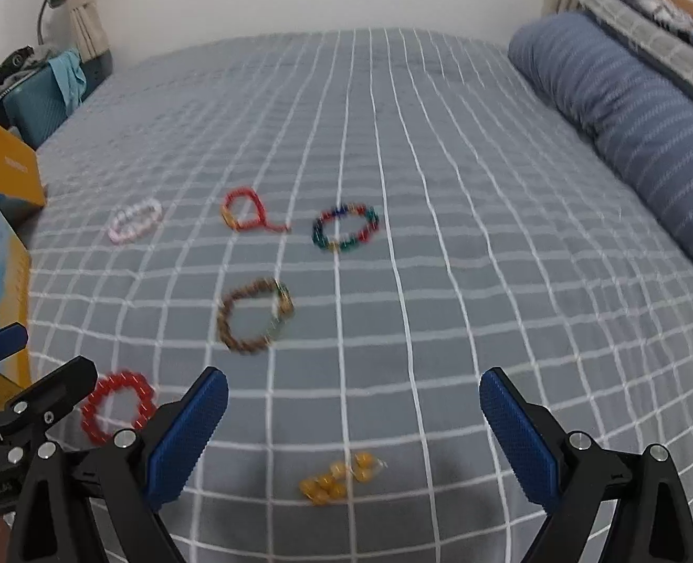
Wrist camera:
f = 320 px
**Verify: point x=328, y=251 has smaller depth from the camera than point x=354, y=78. Yes or no?**
yes

**Tell me which of point x=287, y=487 and point x=287, y=289 sits nearer to the lens.**
point x=287, y=487

**I'd like the distance from the camera to point x=454, y=234. Give it in mm. Just the number.**
298

**Please determine how far apart point x=354, y=78 and point x=328, y=251 are. Give it in mm. Just the number.**
567

**What distance separates point x=219, y=320 from the camera? Give it in mm. Just the number.**
231

